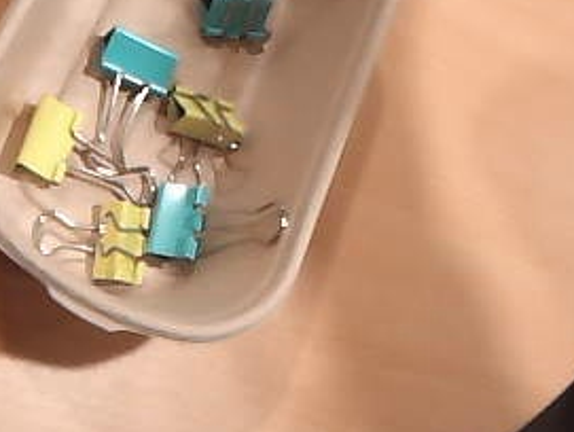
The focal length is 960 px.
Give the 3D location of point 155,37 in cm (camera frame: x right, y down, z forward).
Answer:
(-4.7, -6.4, 33.7)

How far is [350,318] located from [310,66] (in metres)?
0.096

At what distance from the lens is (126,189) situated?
318mm

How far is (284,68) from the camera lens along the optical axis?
0.349 m

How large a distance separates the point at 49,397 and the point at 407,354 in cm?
14.3

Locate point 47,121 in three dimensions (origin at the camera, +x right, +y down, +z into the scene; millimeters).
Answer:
(-76, -30, 299)

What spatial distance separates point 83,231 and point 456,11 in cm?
20.6

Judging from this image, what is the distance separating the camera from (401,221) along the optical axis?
1.272 feet

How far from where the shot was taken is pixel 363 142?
0.384 m

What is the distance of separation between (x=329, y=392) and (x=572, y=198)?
15.9 cm

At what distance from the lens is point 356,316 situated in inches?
14.47

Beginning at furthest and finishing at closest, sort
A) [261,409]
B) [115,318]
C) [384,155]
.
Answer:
1. [384,155]
2. [261,409]
3. [115,318]

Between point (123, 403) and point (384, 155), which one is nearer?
point (123, 403)

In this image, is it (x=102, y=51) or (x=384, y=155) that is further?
(x=384, y=155)

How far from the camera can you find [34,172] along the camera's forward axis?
29.6 centimetres

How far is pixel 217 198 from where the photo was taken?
1.093ft

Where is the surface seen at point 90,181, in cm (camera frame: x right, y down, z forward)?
(-6.5, -1.1, 31.2)

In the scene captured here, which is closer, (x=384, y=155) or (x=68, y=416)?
(x=68, y=416)

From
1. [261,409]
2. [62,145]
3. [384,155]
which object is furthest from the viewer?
[384,155]

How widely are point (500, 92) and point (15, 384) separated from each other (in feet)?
0.814

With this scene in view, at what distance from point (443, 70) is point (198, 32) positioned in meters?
0.120

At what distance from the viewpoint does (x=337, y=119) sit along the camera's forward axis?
0.314 metres

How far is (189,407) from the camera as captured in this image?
0.324 metres
